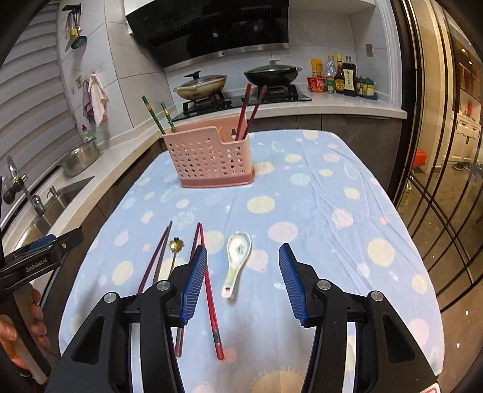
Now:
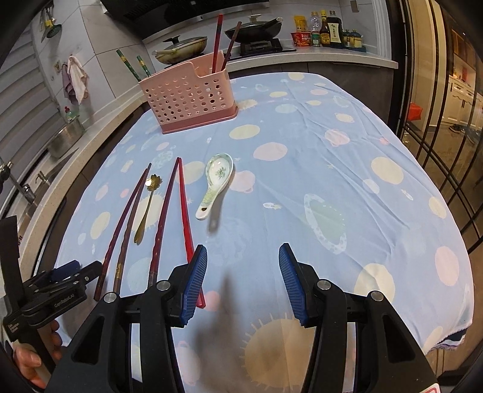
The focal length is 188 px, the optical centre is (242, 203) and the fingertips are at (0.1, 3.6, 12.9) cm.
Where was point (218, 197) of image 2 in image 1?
[238, 275]
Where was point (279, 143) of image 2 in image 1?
[291, 224]
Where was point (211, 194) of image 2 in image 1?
[232, 273]
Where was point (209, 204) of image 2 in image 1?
[231, 285]
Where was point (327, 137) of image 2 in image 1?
[333, 218]
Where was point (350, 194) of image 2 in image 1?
[344, 278]
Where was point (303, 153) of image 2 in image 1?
[311, 237]
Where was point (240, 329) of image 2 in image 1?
[249, 376]
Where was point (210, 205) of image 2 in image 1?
[232, 285]
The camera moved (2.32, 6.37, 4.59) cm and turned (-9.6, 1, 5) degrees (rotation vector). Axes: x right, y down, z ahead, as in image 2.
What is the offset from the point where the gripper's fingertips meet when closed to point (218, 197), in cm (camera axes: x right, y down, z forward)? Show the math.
Match in image 1: (238, 275)
Lens distortion: too large to triangulate
Depth ≈ 22.4 cm
Right of the camera = (x − centre x) × depth / focal length = (218 − 242) × 22.4 / 188 = -2.9 cm
Down from the camera = (y − centre y) × depth / focal length = (197 − 203) × 22.4 / 188 = -0.7 cm
From the fingertips = (right, down, depth) − fingertips = (-2.9, -0.7, 22.4) − (0.1, 3.6, 12.9) = (-3.0, -4.3, 9.5) cm
Between the fingers? no
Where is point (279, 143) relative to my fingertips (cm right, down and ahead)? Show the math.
Match in image 1: (291, 224)
Lens distortion: too large to triangulate
Depth ≈ 26.6 cm
Right of the camera ≈ 5.4 cm
Down from the camera ≈ -8.8 cm
From the fingertips = (right, down, depth) − fingertips = (5.4, -8.8, 26.6) − (0.1, 3.6, 12.9) = (5.3, -12.4, 13.7) cm
Between the fingers? no
